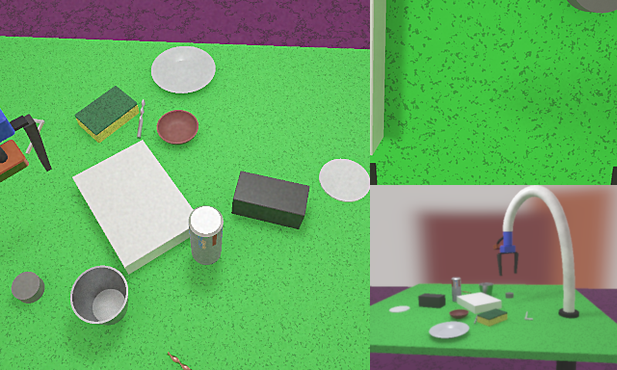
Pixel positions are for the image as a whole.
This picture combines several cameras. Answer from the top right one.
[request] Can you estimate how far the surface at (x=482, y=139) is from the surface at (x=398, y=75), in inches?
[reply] 3.5
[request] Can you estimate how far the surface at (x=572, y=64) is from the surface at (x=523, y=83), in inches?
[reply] 1.6
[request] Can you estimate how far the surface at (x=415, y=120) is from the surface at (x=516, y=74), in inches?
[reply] 3.7
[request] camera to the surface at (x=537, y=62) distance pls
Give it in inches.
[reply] 11.7
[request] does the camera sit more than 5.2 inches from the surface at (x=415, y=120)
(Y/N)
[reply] Y.
